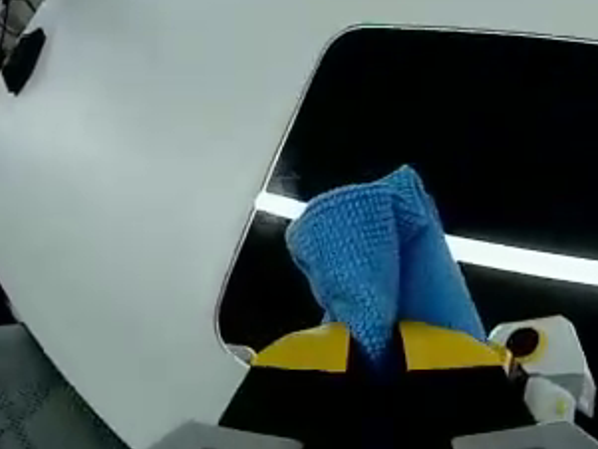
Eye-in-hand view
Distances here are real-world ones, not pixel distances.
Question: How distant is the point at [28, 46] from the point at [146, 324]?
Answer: The vector from the point at [146, 324] to the point at [28, 46] has a length of 0.47m.

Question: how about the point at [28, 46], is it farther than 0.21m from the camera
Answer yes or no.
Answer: Yes.

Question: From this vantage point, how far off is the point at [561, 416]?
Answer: The z-distance from the camera to the point at [561, 416] is 0.10m.

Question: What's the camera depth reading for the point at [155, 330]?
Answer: The estimated depth of the point at [155, 330] from the camera is 0.19m.

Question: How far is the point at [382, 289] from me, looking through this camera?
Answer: Along the camera's viewing axis, the point at [382, 289] is 0.10m out.

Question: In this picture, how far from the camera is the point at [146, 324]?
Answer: Relative to the camera, the point at [146, 324] sits at a depth of 0.20m.

